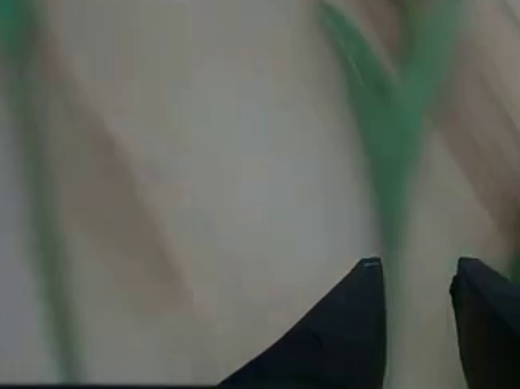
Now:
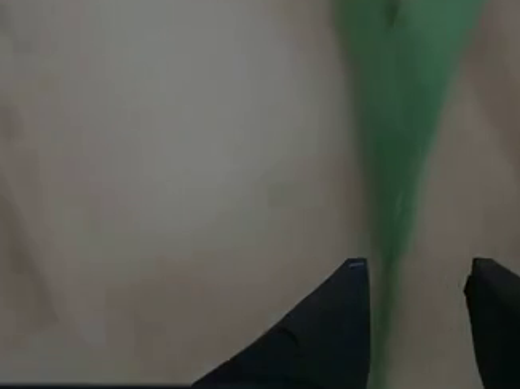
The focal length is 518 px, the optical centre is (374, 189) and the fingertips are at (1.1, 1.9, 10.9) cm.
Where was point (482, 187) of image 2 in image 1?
[453, 200]
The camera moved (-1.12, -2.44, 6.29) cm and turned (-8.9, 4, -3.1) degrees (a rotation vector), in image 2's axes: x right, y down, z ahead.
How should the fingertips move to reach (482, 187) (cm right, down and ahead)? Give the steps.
Match in image 1: (453, 200)
Lens distortion: small
Without the rotation = (453, 200) rotated by (8.9, -4, 3.1) degrees = (418, 123)
Shift in x = 418 − 482 = -64 px
Pixels from centre = 418 − 374 = 44 px
Depth = (focal length × move right − pixels from centre × move ahead) ÷ shift = (518 × (-1.12) − 44 × 6.29) ÷ (-64) = (-580.16 − 276.76) ÷ (-64) = -856.92 ÷ (-64) = 13.4 cm
Right of the camera = (x − centre x) × depth ÷ focal length = (482 − 374) × 13.4 ÷ 518 = 2.8 cm
Down from the camera = (y − centre y) × depth ÷ focal length = (187 − 189) × 13.4 ÷ 518 = -0.1 cm
From the fingertips = (right, down, depth) − fingertips = (2.8, -0.1, 13.4) − (1.1, 1.9, 10.9) = (1.7, -2.0, 2.5) cm
Would the fingertips close on that exact spot? no
